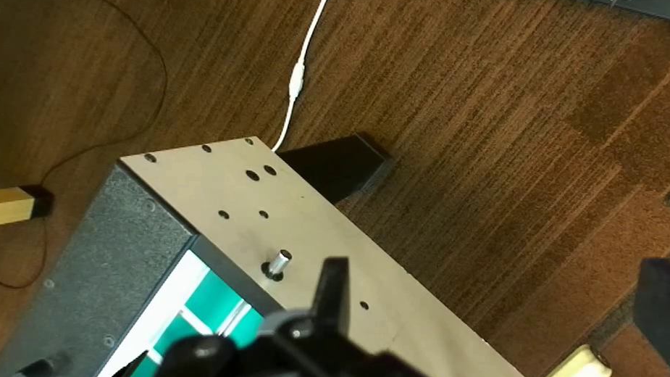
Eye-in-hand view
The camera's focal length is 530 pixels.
Looking through the camera, the wooden handle near (x=578, y=373) is about 1.6 feet away.
Judging by eye, pixel (x=0, y=175) is 5.8 feet from the camera.
The estimated depth of pixel (x=524, y=257) from the camera is 4.0 feet.
Pixel (x=528, y=191) has a depth from the camera of 4.0 feet.
The distance between the lens and pixel (x=111, y=257) is 2.0 feet.
Pixel (x=70, y=94) lies at roughly 5.3 feet from the camera.
Pixel (x=527, y=335) sits 4.1 feet from the camera.
From pixel (x=620, y=319) to pixel (x=524, y=257) it is 0.9 feet.
